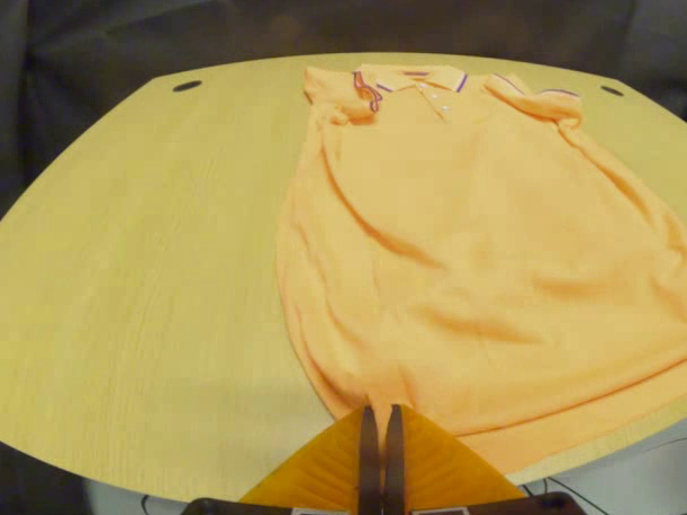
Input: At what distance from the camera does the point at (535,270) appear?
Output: 21.4 cm.
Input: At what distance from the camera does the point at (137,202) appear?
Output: 30.9 cm.
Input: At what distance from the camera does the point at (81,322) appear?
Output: 21.0 cm.
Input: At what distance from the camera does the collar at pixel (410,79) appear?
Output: 48.7 cm.
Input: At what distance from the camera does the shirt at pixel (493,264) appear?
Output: 22.4 cm.
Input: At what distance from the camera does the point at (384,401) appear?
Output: 16.5 cm.
